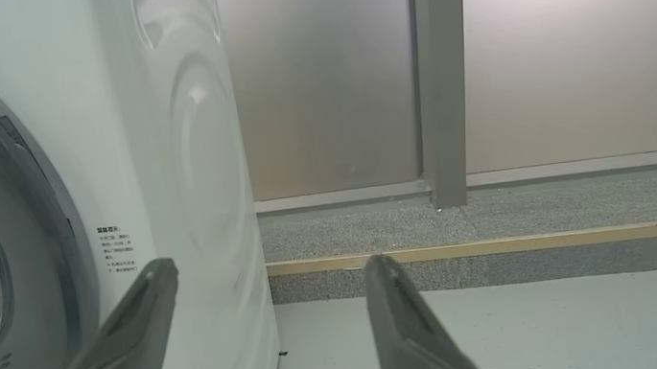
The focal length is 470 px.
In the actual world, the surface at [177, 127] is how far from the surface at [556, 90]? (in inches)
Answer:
roughly 45.9 inches
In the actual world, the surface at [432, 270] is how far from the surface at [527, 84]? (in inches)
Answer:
roughly 23.2 inches
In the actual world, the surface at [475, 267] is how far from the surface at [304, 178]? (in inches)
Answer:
roughly 21.3 inches
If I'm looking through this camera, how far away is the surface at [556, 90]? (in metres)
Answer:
roughly 1.358 metres
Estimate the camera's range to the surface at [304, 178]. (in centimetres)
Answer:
roughly 142.5 centimetres
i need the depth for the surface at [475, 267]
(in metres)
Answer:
roughly 1.155 metres
